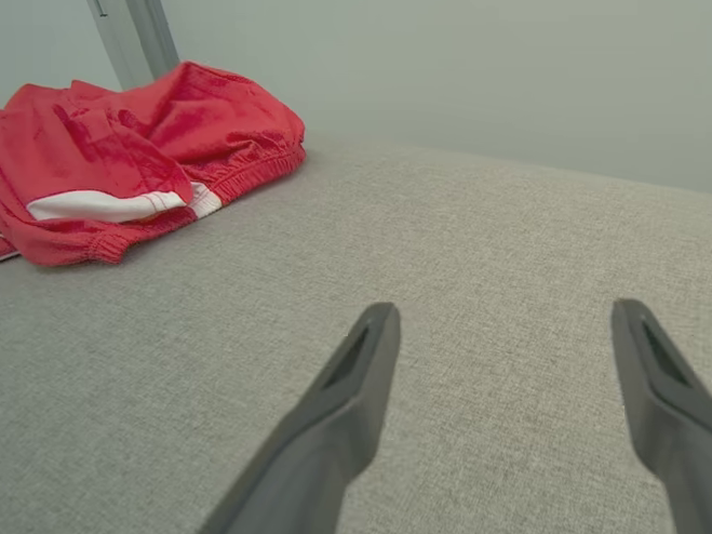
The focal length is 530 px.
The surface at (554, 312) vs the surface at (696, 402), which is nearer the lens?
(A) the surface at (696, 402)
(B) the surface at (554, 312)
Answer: (A) the surface at (696, 402)
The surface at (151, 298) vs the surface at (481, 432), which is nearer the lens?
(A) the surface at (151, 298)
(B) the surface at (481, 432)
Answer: (B) the surface at (481, 432)
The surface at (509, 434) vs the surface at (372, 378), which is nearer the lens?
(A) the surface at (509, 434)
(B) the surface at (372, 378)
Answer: (B) the surface at (372, 378)
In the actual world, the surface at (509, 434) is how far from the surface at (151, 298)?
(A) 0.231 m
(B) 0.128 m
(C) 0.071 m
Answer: (A) 0.231 m
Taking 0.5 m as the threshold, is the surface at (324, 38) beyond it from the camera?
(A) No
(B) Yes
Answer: (B) Yes
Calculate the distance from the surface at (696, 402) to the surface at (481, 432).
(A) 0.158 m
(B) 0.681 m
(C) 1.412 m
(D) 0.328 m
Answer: (A) 0.158 m
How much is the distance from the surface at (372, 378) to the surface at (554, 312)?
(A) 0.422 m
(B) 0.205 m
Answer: (B) 0.205 m
